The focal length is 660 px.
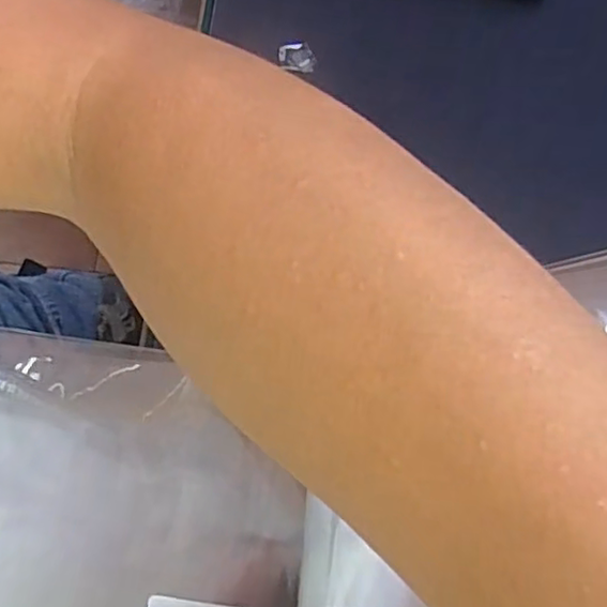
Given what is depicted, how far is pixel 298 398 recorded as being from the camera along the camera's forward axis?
4.91 inches

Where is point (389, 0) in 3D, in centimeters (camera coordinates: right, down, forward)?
(5.3, -18.6, 38.6)

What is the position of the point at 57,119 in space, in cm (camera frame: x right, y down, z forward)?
(-6.1, -4.6, 15.7)

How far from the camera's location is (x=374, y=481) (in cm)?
11.6

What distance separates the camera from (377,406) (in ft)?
0.37

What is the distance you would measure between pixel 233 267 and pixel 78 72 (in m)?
0.07

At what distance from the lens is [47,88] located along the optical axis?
15.5 centimetres

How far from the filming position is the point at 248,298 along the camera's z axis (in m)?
0.13

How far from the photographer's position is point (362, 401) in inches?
4.54

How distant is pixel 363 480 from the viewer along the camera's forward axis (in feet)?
0.39

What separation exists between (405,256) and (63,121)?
0.09 meters

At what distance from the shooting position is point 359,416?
11.6cm

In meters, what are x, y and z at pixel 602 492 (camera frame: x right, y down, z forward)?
(0.041, 0.025, 0.096)

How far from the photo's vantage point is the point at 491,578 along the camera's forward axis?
10.5 cm
